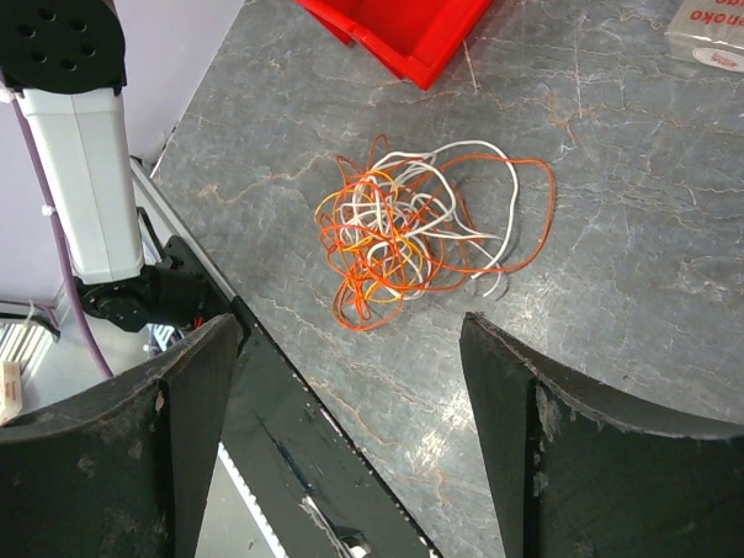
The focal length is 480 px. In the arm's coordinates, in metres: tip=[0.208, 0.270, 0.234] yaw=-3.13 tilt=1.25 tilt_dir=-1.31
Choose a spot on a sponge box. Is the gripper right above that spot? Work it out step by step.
Sponge box: pixel (707, 32)
Where the gripper would land: (544, 369)
Offset right in the picture ~ 0.124 m
Offset up in the picture ~ 0.185 m
Picture right, in the arm's axes = (cos(yaw), sin(yaw)) = (cos(-3.13), sin(-3.13)) = (-1.000, -0.012)
Picture up, in the arm's axes = (-sin(yaw), cos(yaw)) = (0.012, -1.000)
Move = offset right * picture right + offset up * picture up = 0.124 * (-1.000, -0.012) + 0.185 * (0.012, -1.000) = (-0.122, -0.186) m
Goal = tip + move = (0.208, 0.270) + (-0.122, -0.186) = (0.086, 0.084) m
Distance to move = sqrt((-0.122)**2 + (-0.186)**2) = 0.222 m
Lined up (within 0.02 m)? 0.222 >= 0.02, so no
